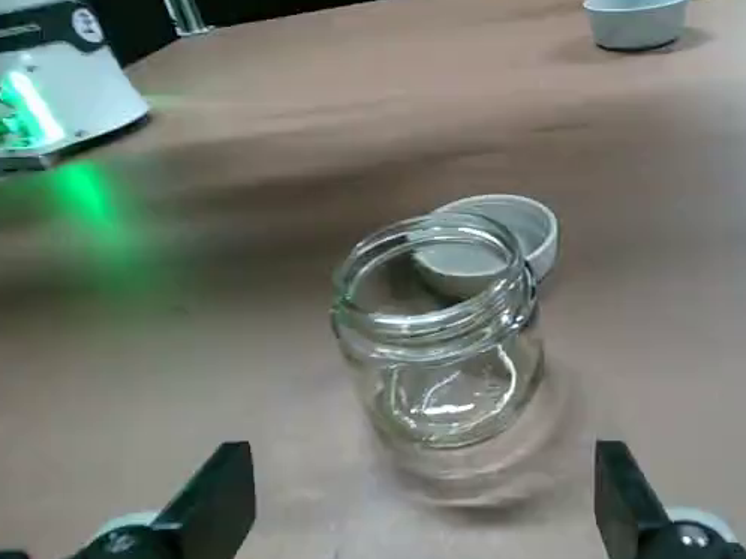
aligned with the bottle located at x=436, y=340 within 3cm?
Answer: Yes.
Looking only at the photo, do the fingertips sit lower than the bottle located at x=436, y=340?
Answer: Yes.
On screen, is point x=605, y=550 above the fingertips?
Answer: No.
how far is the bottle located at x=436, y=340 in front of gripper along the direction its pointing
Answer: 6.3cm.
